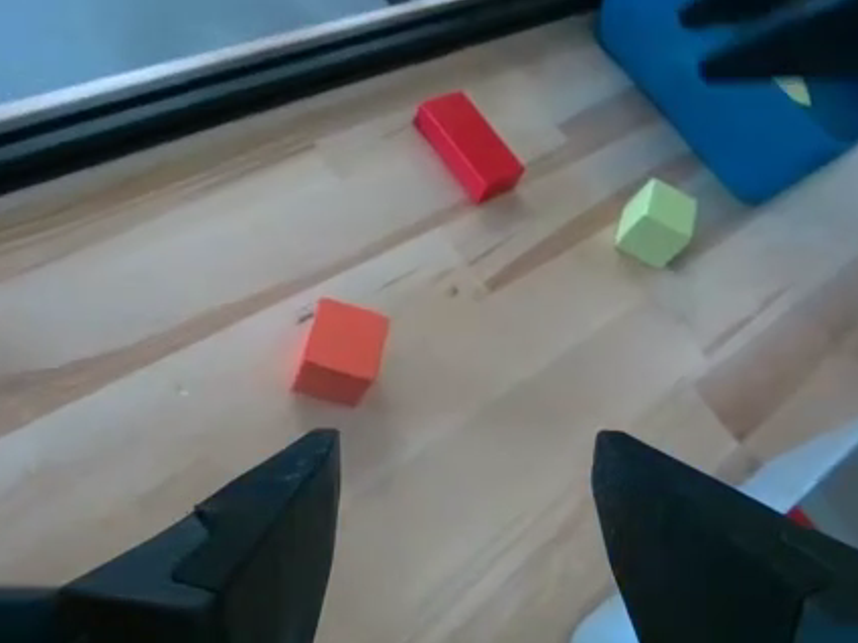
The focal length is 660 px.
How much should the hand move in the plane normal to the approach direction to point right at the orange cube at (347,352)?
Left by 3.9 centimeters, down by 3.3 centimeters.
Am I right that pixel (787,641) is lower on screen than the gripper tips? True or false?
True.
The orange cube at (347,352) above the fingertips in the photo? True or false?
True.
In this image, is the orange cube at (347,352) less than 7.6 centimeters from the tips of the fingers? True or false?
False.
